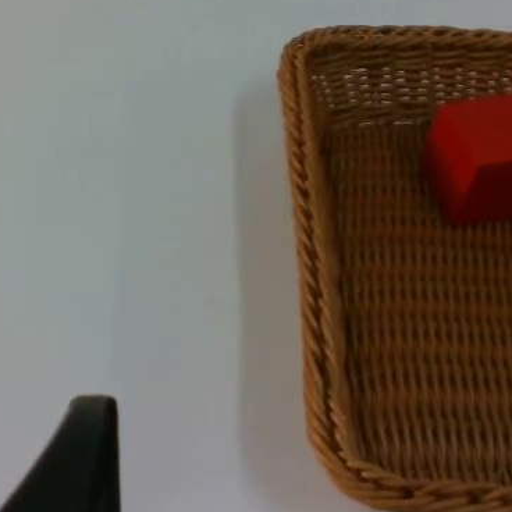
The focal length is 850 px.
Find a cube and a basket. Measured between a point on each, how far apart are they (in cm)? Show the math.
Cube: at (493, 157), depth ≈ 44.7 cm
Basket: at (444, 329), depth ≈ 44.2 cm
Difference in the image plane ≈ 9.2 cm
Depth difference = 44.7 − 44.2 = 0.5 cm
Straight-line distance = √(difference in the image plane² + depth difference²) = √(9.2² + 0.5²) = 9.2 cm
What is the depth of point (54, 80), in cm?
58.6
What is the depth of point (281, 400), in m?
0.431
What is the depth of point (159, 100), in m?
0.571
